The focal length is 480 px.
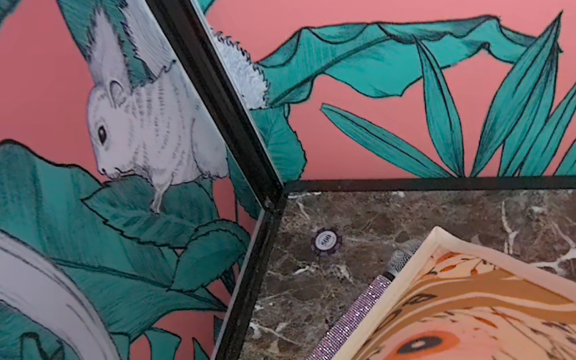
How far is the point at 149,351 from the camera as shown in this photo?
0.495 m

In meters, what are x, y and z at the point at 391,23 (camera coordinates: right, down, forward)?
(0.107, -0.146, 0.497)

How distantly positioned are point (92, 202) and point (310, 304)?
9.48 inches

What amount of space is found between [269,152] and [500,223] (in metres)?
0.320

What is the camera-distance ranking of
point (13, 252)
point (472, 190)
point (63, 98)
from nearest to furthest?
point (13, 252), point (63, 98), point (472, 190)

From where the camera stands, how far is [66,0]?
445mm

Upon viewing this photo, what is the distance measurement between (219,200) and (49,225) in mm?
244

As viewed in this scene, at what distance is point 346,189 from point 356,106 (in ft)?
0.361

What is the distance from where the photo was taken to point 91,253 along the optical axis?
0.441m

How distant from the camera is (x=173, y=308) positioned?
53.4 cm

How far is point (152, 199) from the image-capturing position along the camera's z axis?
51.7 centimetres

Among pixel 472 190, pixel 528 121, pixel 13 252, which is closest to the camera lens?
pixel 13 252

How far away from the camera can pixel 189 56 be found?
56.4 cm

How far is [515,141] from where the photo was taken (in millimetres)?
546

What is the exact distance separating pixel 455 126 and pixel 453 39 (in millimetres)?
106

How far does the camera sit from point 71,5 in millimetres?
448

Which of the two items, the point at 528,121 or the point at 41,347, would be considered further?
the point at 528,121

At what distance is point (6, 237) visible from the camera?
0.376 meters

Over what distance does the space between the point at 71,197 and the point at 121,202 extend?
5.4cm

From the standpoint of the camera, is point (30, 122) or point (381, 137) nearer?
point (30, 122)

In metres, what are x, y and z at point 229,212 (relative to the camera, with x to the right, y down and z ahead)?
(-0.073, 0.043, 0.649)

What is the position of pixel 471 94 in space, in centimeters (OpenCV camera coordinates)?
(20.4, -8.9, 52.1)

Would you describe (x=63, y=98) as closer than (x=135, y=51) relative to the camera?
Yes
